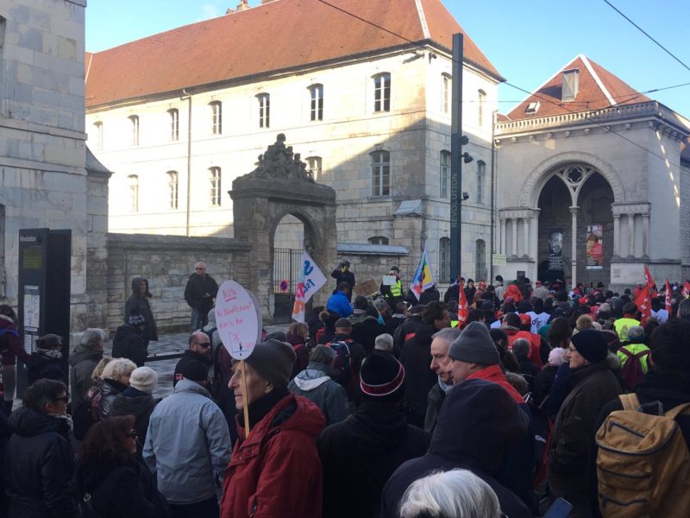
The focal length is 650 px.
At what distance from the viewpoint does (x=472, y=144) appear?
32.3m

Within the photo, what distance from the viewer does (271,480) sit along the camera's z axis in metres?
2.76

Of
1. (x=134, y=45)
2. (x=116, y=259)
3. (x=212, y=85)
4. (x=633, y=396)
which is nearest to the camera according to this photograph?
(x=633, y=396)

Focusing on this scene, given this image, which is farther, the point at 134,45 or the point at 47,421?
the point at 134,45

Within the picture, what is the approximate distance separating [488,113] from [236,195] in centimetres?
1968

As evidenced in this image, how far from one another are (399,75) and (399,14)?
129 inches

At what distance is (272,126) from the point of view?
32.8 meters

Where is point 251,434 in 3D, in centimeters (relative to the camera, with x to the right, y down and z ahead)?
(-42, 79, 296)

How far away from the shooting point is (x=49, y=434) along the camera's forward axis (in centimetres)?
395

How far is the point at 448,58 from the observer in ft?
95.2

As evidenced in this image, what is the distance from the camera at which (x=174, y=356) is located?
37.1ft

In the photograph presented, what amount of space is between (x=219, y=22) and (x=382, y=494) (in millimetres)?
40708

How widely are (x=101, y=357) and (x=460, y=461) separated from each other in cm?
466

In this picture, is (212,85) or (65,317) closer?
(65,317)

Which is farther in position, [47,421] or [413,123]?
[413,123]

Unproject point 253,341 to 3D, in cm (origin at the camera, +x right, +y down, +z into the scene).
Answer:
(-48, 43, 345)

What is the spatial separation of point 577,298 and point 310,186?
7991 millimetres

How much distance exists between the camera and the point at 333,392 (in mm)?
4745

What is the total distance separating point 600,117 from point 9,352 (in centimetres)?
2966

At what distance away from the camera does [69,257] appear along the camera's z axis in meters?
8.73

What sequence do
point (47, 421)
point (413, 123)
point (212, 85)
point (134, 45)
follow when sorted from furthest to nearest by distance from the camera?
point (134, 45) > point (212, 85) > point (413, 123) > point (47, 421)

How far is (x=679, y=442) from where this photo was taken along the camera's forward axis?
2757 mm

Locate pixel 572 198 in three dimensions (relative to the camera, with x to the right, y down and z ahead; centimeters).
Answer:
(1179, -316, 3369)
